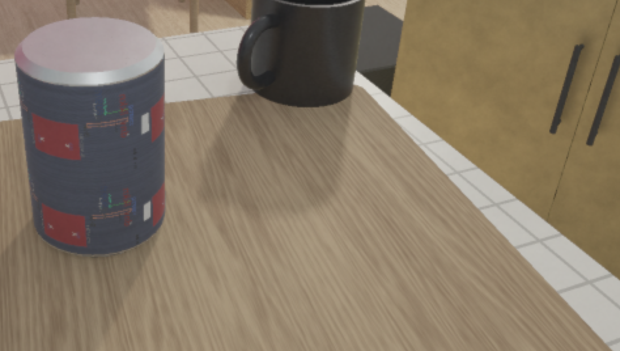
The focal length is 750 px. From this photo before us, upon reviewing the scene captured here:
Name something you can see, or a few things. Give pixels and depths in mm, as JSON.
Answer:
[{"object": "mug", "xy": [302, 37], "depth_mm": 522}, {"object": "can", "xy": [93, 132], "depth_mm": 349}]

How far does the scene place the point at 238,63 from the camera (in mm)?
508

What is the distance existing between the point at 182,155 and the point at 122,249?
0.11 m

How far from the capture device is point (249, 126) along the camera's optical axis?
0.52 metres

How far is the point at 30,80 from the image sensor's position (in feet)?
1.11

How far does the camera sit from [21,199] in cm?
43.0

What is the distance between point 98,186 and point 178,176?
10.2cm

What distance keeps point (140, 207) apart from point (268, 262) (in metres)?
0.07

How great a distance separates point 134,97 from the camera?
13.79 inches

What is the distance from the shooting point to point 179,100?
1.792 ft

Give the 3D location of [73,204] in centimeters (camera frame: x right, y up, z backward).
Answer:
(-11.9, -1.5, -37.2)

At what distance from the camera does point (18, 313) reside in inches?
14.06

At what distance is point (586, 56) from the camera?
129.5 cm

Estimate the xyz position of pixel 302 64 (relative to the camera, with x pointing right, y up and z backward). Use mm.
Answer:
(-5, 78, -534)
